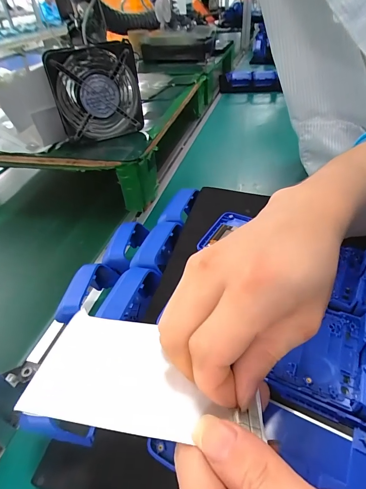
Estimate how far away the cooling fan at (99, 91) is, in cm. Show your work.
Edges: (87, 45), (102, 140)
True span ≈ 17.4 cm
Apparent span = √((102 - 87)² + (140 - 45)²) = 96 px
Focal length ≈ 290 px
Depth = focal length · true span / apparent span = 290 · 17.4 / 96 = 52.6 cm
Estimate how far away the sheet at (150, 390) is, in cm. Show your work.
Edges: (24, 390), (265, 437)
True span ≈ 13.9 cm
Apparent span = √((265 - 24)² + (437 - 390)²) = 246 px
Depth = focal length · true span / apparent span = 290 · 13.9 / 246 = 16.4 cm
